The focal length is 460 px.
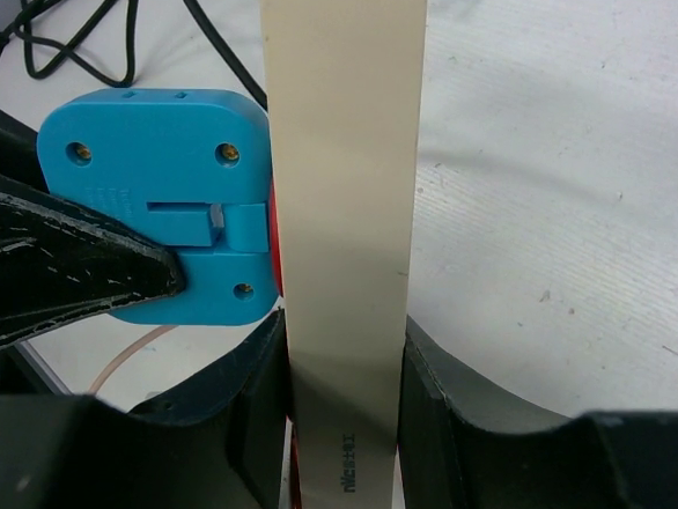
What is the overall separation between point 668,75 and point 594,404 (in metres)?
0.176

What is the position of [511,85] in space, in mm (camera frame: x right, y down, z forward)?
(103, -101, 272)

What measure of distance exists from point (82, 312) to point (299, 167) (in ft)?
0.249

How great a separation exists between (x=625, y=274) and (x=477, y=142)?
0.362 feet

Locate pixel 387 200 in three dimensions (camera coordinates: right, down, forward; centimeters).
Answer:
(1.0, -1.1, 9.2)

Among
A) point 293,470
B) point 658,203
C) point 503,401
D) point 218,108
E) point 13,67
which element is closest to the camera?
point 503,401

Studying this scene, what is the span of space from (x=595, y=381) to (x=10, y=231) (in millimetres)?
252

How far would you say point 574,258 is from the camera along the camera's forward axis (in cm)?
24.2

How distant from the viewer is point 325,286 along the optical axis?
10.0 centimetres

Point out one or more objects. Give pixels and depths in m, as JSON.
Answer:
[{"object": "socket strip", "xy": [343, 156], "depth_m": 0.088}]

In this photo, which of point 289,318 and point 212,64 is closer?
point 289,318

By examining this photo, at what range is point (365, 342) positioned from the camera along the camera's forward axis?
106 mm

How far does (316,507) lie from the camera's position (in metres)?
0.131

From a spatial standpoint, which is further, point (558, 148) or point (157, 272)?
point (558, 148)

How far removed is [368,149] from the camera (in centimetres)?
8.8

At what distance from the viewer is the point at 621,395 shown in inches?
8.75

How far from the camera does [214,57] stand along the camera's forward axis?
383mm

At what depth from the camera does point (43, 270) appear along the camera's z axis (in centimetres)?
11.4
